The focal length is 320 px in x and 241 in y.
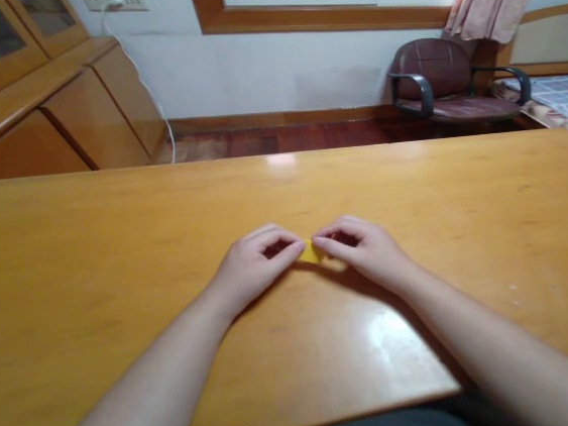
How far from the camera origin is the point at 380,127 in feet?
5.986

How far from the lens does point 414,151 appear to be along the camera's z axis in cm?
63.6

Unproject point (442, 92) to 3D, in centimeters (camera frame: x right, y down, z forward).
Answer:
(87.2, -86.5, 150.3)

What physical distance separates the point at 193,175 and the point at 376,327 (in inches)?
17.67

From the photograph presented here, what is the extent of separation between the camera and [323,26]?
4.558 ft

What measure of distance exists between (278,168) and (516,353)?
1.566 feet

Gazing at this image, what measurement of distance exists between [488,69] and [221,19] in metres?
1.477

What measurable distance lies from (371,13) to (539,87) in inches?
41.54

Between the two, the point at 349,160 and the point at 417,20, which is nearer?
the point at 349,160

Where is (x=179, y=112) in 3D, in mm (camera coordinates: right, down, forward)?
(-641, -806, 1896)

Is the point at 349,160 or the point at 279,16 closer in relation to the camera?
the point at 349,160

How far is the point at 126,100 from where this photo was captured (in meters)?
1.433

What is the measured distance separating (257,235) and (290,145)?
1492mm

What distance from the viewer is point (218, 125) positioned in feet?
6.471

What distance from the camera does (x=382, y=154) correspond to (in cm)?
63.3

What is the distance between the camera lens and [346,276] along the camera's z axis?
1.470 ft

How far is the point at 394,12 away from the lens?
50.20 inches

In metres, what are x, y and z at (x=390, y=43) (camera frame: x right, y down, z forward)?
(0.581, -1.258, 1.484)

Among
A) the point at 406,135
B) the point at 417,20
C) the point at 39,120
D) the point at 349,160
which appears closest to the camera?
the point at 349,160

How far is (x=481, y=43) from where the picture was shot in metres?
1.354

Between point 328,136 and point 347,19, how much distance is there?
0.841 metres

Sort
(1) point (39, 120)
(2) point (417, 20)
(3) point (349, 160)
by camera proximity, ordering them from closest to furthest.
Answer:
(3) point (349, 160) < (1) point (39, 120) < (2) point (417, 20)
